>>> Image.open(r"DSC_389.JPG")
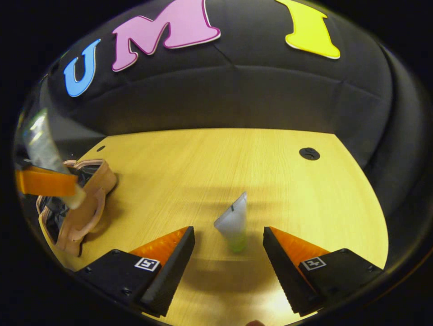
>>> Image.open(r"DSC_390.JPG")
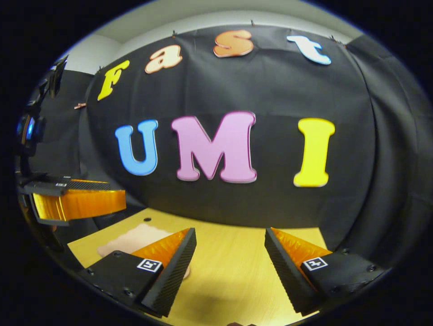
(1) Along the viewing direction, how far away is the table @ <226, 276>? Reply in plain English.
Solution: I'd estimate 356 mm.
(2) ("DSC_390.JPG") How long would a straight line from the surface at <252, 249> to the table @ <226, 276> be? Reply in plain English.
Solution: That's roughly 191 mm.
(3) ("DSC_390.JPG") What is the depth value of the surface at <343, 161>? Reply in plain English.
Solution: Roughly 433 mm.
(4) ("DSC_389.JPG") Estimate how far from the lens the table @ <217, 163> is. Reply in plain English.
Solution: 329 mm from the camera.
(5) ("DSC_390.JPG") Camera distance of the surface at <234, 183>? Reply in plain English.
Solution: Its depth is about 585 mm.
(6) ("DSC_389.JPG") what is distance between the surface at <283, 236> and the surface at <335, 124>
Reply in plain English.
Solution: I get 441 mm.
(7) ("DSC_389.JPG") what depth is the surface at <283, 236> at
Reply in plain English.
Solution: Around 109 mm.
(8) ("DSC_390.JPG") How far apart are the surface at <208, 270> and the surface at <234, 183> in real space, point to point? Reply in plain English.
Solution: Around 419 mm.
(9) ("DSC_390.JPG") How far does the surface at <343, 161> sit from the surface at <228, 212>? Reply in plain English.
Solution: Around 597 mm, point to point.
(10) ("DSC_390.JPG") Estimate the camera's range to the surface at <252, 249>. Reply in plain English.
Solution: Estimated at 498 mm.
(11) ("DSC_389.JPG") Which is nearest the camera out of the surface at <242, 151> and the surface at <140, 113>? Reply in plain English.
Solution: Should be the surface at <242, 151>.
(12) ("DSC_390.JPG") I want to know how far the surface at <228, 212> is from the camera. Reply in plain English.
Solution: 640 mm.
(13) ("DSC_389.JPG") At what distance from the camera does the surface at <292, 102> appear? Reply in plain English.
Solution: About 325 mm from the camera.
